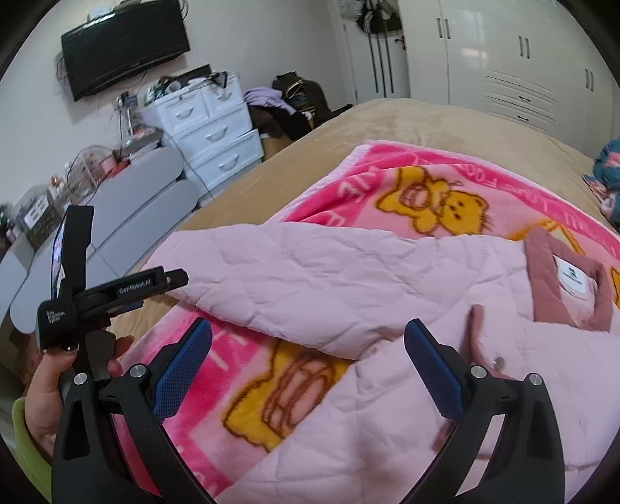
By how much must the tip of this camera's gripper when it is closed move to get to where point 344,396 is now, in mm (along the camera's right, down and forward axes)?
(32, 93, 60)

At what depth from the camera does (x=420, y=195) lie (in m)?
0.413

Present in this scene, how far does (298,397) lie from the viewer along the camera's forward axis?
0.718ft

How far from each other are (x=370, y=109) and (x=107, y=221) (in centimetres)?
133.6

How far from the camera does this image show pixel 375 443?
14.9 cm

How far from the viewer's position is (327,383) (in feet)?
0.738

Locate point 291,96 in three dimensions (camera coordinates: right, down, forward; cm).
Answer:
(-13.9, -131.0, 165.2)

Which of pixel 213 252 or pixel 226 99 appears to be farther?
pixel 226 99

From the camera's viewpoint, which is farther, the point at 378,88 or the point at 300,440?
the point at 378,88

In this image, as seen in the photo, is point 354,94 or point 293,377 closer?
point 293,377

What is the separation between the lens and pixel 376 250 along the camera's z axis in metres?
0.290

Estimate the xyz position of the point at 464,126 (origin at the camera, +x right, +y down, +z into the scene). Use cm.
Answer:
(66.5, -54.5, 74.3)

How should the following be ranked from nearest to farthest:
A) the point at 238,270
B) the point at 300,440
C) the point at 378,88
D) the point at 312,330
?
1. the point at 300,440
2. the point at 312,330
3. the point at 238,270
4. the point at 378,88

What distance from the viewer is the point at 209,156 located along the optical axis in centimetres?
115.1

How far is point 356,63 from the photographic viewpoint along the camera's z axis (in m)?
2.298

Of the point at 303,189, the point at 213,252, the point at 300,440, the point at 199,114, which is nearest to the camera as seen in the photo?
the point at 300,440

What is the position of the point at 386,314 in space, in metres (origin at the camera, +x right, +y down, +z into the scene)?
(0.078, 0.060, 0.225)

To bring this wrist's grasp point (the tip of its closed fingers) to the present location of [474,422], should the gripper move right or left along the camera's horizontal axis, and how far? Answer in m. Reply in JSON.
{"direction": "right", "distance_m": 0.045}

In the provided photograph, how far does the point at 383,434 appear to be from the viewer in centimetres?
15.4

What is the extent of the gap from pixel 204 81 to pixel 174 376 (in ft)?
4.626

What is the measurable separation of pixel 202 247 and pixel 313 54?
2.751 meters

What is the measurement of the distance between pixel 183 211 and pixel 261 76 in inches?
55.73

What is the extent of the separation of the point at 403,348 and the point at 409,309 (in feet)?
0.147

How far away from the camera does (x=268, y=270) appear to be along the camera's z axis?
0.295 m

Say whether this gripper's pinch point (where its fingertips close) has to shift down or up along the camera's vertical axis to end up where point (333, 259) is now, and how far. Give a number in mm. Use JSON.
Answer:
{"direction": "up", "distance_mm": 30}

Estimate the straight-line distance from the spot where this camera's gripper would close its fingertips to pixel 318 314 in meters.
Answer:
0.113

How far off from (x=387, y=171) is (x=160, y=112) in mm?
1107
